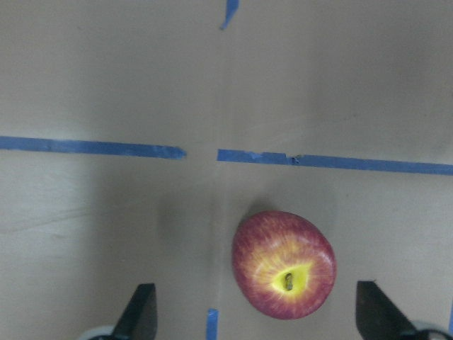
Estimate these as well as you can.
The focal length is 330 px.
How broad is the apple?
about 7.4 cm
